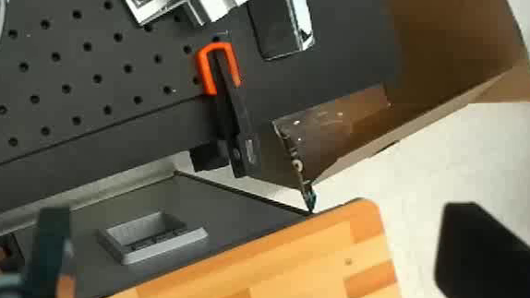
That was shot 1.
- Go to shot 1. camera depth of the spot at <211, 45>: 0.565m
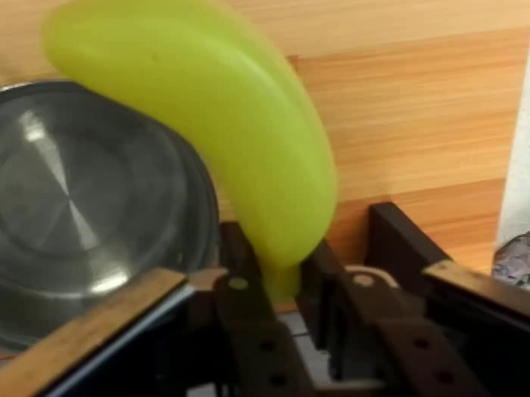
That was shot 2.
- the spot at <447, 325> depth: 0.124m
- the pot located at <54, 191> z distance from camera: 0.190m
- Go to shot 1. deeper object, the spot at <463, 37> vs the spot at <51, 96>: the spot at <463, 37>
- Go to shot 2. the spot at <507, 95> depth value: 0.229m
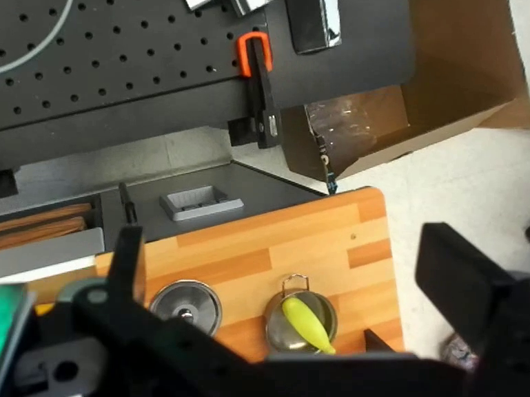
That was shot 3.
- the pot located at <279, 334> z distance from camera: 0.701m
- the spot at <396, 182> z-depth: 1.405m
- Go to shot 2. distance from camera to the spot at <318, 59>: 0.207m
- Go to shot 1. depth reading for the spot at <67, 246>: 0.135m
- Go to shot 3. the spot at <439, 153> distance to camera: 1.425m
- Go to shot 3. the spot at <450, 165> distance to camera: 1.440m
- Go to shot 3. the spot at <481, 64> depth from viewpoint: 1.089m
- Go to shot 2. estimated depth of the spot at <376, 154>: 0.229m
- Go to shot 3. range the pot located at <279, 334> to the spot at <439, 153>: 0.902m
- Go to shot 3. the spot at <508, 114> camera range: 1.065m
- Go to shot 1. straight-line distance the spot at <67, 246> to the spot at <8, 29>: 0.414m
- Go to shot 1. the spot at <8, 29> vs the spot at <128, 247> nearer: the spot at <8, 29>
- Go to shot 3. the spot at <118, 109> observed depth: 0.482m
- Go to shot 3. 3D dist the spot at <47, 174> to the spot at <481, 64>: 0.980m
